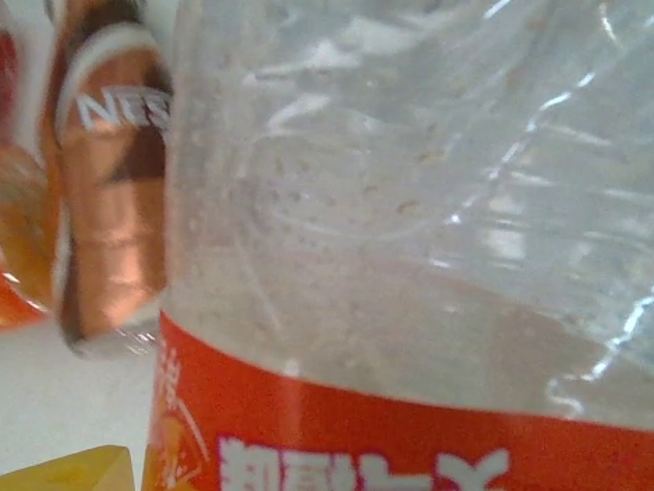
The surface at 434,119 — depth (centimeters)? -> Depth: 12.4 cm.
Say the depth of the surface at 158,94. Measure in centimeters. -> It's about 17.4 cm away.
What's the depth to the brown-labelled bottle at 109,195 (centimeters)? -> Depth: 15.9 cm.
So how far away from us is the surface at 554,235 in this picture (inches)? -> The depth is 5.0 in.
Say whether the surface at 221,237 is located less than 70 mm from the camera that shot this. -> nope
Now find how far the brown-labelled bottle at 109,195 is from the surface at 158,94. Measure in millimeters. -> It comes to 39 mm.
